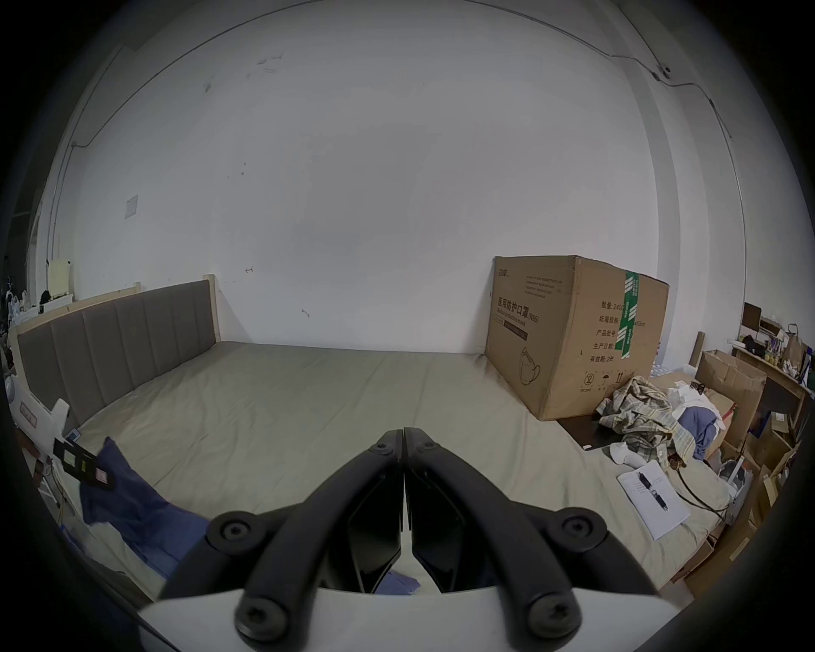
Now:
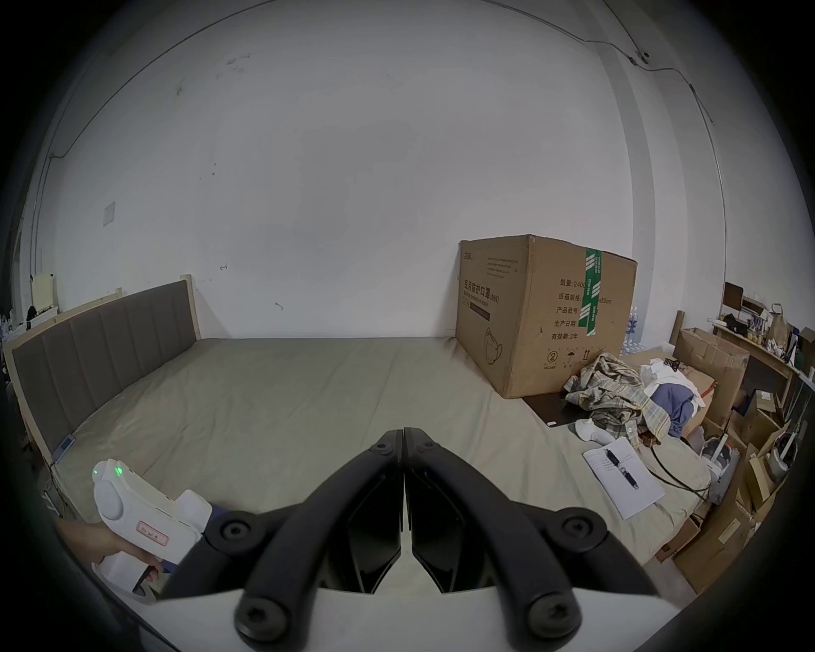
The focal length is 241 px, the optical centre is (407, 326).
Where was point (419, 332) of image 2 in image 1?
[448, 348]
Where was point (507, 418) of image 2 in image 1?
[545, 441]
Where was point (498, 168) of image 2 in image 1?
[532, 184]
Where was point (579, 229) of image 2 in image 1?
[608, 249]
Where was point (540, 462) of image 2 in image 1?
[579, 486]
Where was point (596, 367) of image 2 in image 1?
[629, 390]
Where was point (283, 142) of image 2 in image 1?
[316, 145]
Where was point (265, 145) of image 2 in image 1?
[297, 148]
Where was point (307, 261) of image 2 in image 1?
[338, 269]
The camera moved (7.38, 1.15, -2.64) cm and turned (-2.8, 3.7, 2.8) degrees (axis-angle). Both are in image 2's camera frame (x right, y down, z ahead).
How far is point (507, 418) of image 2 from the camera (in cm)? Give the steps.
Same point in image 1: (545, 441)
Lens distortion: too large to triangulate
Depth by eye ~ 60.7 cm
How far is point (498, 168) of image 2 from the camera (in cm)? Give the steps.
Same point in image 1: (532, 184)
Lens distortion: too large to triangulate
Depth by eye ~ 103.6 cm
